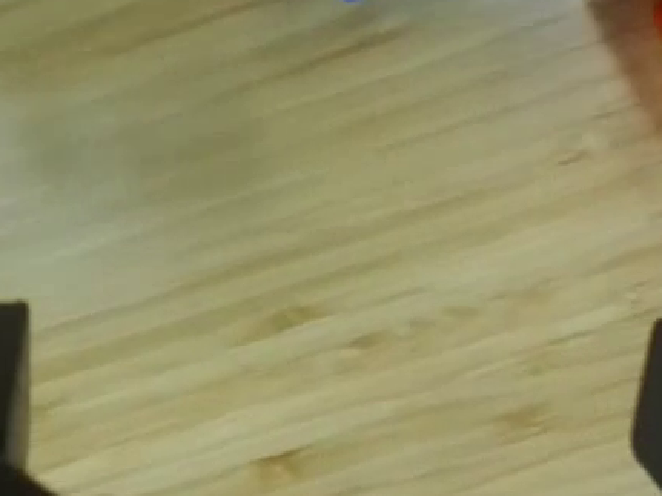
1. Which is the more faraway one, point (441,274) or point (2,361)?
Point (441,274).
2. Less than 500 millimeters from the camera: is that where point (214,91) is? Write 1 for yes and 0 for no.
1
3. What's the camera depth reading for point (218,392)?
Approximately 265 millimeters.
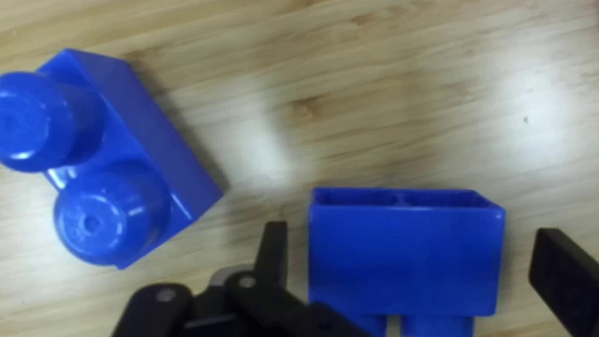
4. Which is the more faraway one, point (28,76) or the tipped blue block at (406,258)?
The tipped blue block at (406,258).
5. Less than 54 millimeters from the camera: is that where point (113,245) is? Write 1 for yes and 0 for no.
0
6. What's the camera depth reading for point (138,284)?
Approximately 189 millimeters.
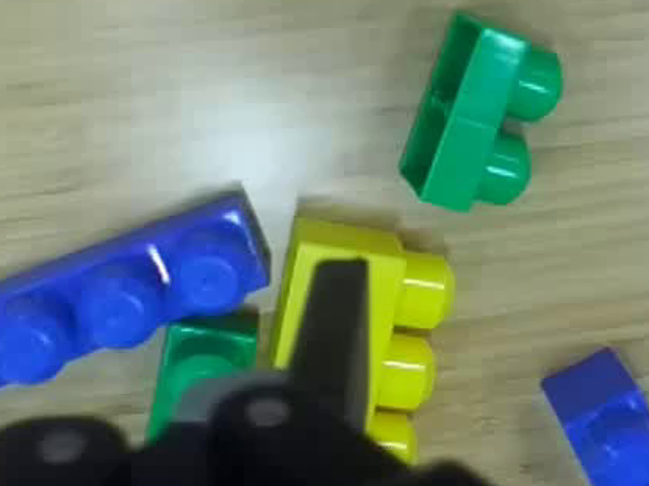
7. Which is the more faraway one, the hollow green brick at (485,105) or point (354,374)?
The hollow green brick at (485,105).
8. Less than 200 millimeters from the camera: is that where point (457,357) is? Write 1 for yes and 0 for no.
0
9. What's the camera depth reading for point (180,211)?
Approximately 423 millimeters.
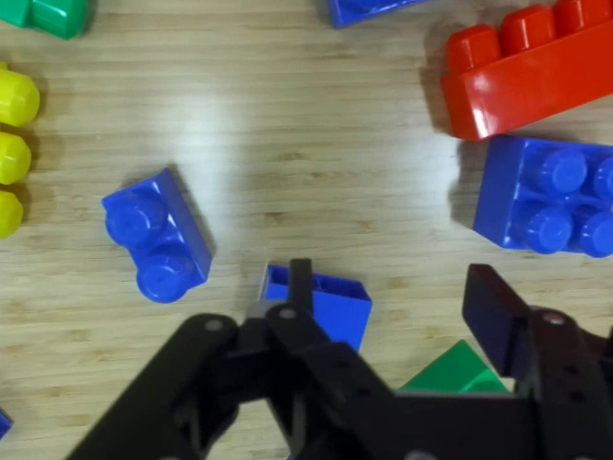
10. Which is the more faraway one, the chunky four-stud blue block at (560,194) or point (70,291)?
Point (70,291).
11. Less than 200 millimeters from the camera: is that where point (472,236) is? Write 1 for yes and 0 for no.
0
12. What's the camera depth reading for point (166,258)?
Approximately 234 millimeters.
